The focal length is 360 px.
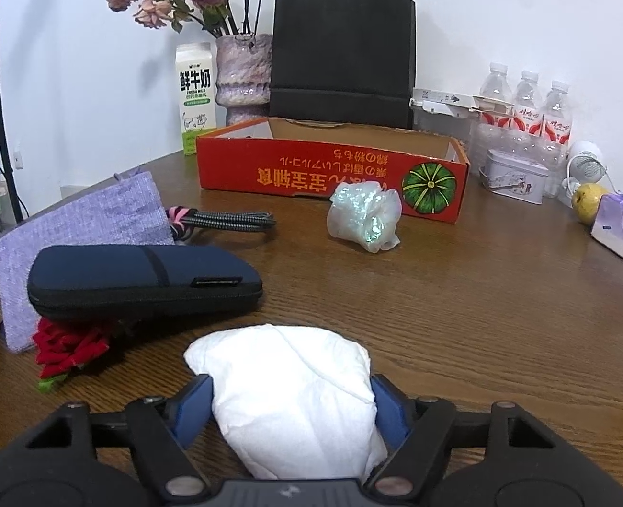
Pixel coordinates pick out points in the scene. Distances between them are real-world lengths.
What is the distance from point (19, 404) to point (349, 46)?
2.061 ft

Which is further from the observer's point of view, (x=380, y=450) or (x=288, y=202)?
(x=288, y=202)

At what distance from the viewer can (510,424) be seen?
0.074 meters

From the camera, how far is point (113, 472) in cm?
4.8

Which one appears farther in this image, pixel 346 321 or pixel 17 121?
pixel 17 121

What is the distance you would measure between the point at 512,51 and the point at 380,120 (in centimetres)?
31.3

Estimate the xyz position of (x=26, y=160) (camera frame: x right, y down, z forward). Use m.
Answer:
(-1.227, -0.456, 1.152)

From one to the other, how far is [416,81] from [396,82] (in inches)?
4.93

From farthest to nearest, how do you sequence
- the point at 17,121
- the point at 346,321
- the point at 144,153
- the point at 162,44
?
the point at 17,121 > the point at 144,153 > the point at 162,44 > the point at 346,321

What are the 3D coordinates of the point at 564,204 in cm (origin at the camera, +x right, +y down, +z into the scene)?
(47.0, -10.7, 53.5)

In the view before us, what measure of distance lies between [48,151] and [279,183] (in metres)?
1.224

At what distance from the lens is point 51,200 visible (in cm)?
118.4

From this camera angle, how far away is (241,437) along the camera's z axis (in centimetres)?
10.5

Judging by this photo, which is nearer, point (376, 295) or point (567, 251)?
point (376, 295)

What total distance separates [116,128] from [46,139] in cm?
46.3

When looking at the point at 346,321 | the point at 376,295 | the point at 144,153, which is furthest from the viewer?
the point at 144,153

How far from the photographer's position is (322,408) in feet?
0.374

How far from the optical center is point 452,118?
523 millimetres

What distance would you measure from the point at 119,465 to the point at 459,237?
344 mm

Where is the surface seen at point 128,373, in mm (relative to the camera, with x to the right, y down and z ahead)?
(-101, 64, 170)

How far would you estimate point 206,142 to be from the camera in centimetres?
41.7

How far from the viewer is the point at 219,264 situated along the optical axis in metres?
0.211

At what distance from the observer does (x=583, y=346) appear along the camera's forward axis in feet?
0.655
